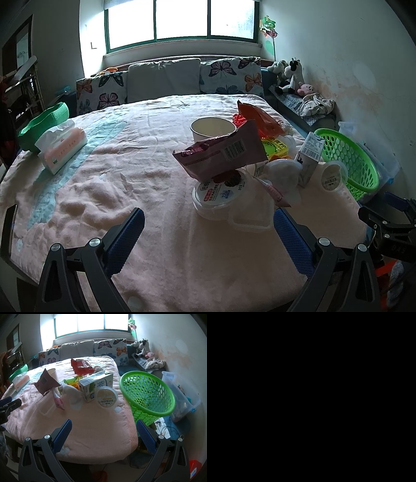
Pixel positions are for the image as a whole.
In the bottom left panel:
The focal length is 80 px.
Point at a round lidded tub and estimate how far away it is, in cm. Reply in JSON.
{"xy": [107, 398], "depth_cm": 22.1}
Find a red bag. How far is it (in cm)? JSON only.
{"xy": [81, 365], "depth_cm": 29.8}
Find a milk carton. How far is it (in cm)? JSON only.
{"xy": [95, 386], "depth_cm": 22.6}
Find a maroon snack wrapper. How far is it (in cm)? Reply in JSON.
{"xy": [45, 382], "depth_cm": 20.4}
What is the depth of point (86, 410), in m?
0.22
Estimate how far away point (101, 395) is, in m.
0.22
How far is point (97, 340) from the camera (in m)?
1.33
